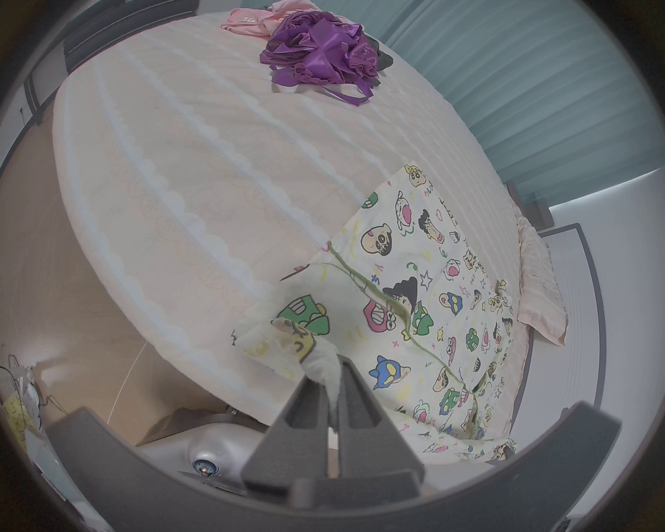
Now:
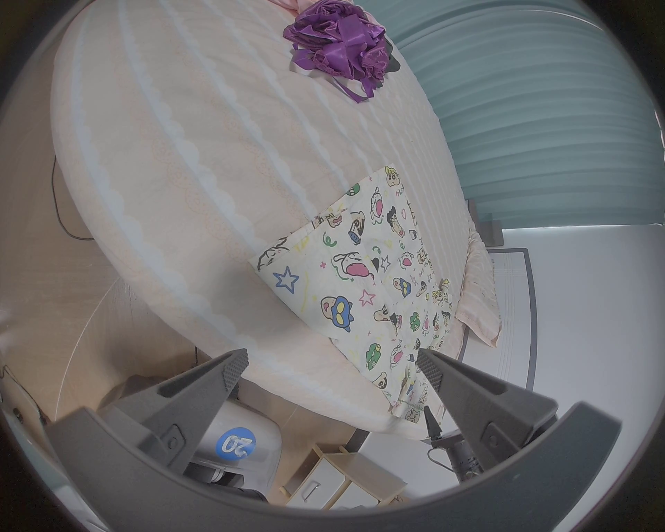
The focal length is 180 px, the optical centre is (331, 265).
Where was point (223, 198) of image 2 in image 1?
[215, 243]
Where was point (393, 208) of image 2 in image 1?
[424, 211]
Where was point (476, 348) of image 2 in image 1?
[543, 350]
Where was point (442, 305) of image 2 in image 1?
[501, 311]
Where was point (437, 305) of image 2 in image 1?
[496, 313]
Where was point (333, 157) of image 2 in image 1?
[339, 169]
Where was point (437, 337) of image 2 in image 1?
[500, 351]
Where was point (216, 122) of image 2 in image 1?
[199, 165]
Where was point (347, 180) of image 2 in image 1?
[361, 192]
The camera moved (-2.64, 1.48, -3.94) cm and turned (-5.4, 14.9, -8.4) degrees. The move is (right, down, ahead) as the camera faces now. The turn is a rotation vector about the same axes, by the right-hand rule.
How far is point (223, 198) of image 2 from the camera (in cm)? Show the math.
In image 1: (215, 243)
Lens distortion: too large to triangulate
Depth ≈ 14.2 cm
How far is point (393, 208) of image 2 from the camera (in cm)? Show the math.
In image 1: (424, 211)
Lens distortion: too large to triangulate
Depth ≈ 33.0 cm
